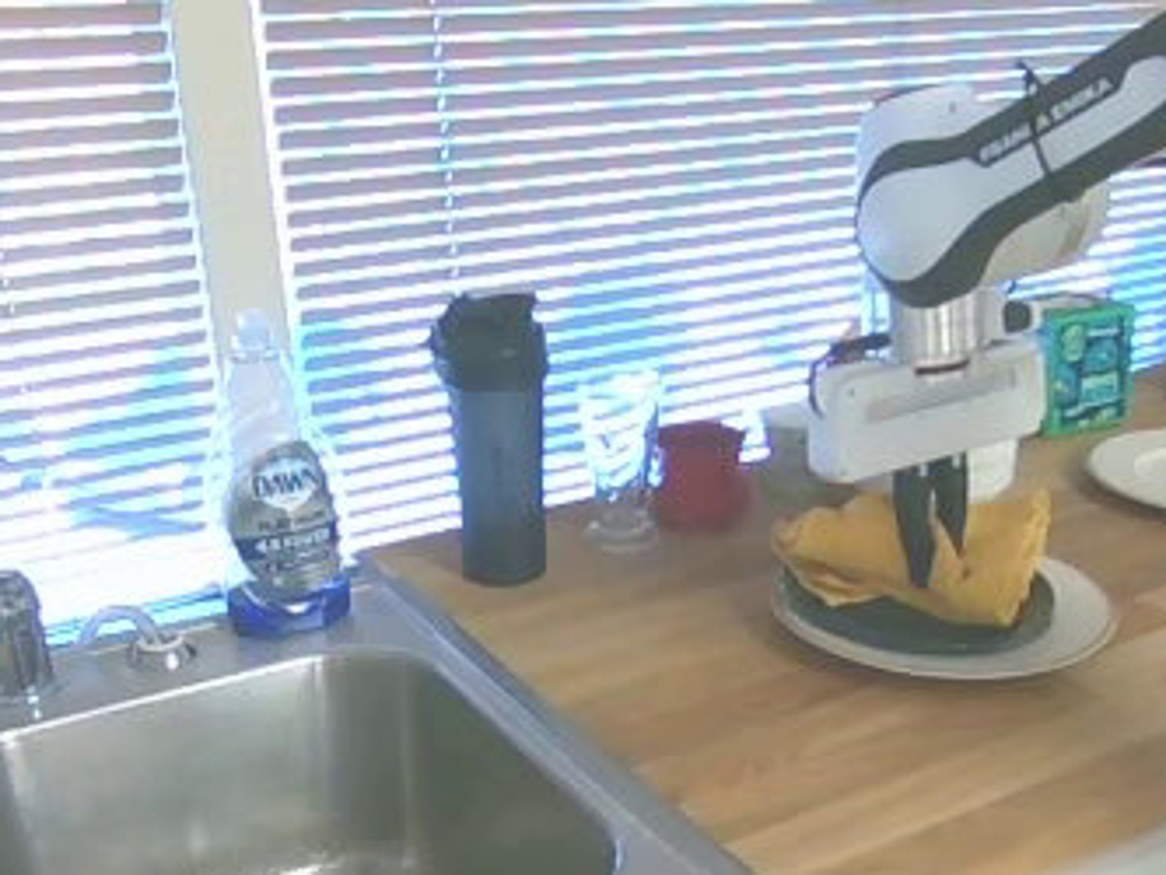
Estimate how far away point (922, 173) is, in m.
0.814
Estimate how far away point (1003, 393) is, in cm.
102.3
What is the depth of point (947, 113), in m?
0.910
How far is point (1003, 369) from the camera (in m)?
1.021
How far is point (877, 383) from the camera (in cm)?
96.9
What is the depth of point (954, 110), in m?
0.908
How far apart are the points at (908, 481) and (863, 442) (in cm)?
6.2
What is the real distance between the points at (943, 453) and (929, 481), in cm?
2.5
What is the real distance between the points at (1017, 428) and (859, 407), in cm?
15.0
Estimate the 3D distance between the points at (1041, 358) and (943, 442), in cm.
10.1
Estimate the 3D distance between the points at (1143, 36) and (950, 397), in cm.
32.6
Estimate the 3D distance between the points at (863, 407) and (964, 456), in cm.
11.0
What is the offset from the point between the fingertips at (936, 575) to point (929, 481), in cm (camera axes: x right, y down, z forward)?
-1.5, -6.8, -3.9
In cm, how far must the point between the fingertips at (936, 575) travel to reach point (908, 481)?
8.7
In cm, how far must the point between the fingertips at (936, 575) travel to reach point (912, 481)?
8.7
